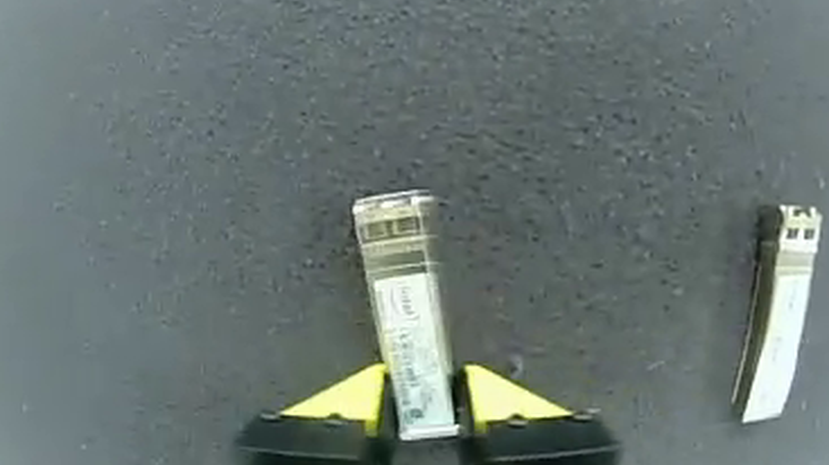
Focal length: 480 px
grip width for the optical module: 1.5 cm
